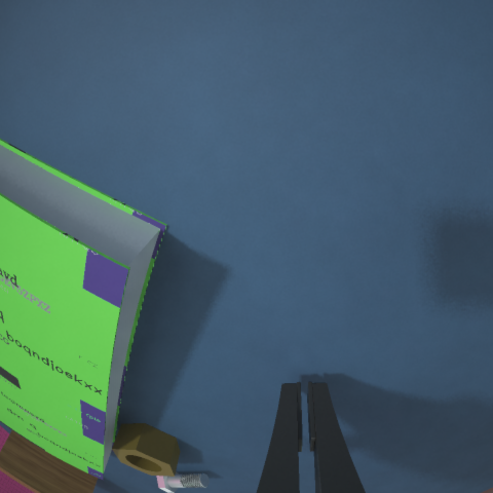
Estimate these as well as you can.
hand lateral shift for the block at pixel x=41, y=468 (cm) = left 26.0
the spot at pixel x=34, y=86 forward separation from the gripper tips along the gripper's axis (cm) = 1.0
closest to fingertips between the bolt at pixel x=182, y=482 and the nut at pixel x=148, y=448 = nut
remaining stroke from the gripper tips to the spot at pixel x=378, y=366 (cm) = 1.0
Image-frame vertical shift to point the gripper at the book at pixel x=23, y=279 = up
